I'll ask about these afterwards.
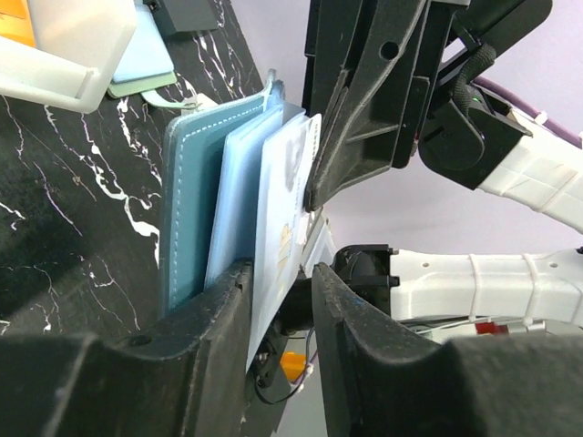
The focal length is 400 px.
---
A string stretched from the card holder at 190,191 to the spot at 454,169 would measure 23 cm.
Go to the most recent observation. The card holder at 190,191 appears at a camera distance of 11 cm.
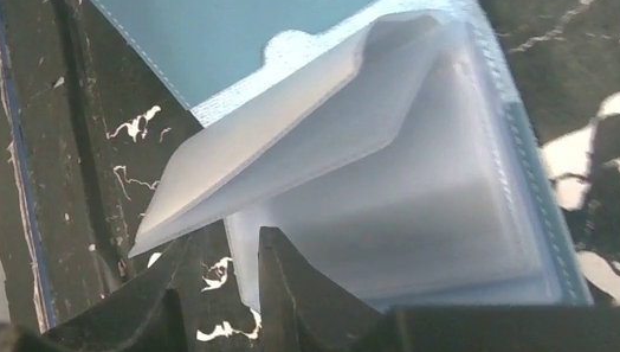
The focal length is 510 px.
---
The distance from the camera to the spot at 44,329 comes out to 29 cm.
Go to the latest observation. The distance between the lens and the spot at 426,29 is 14 cm.
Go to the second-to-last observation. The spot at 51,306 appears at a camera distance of 23 cm.
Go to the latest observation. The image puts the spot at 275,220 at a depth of 17 cm.
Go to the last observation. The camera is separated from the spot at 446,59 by 14 cm.
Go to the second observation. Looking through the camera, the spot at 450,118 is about 14 cm away.
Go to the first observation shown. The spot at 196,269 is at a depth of 13 cm.
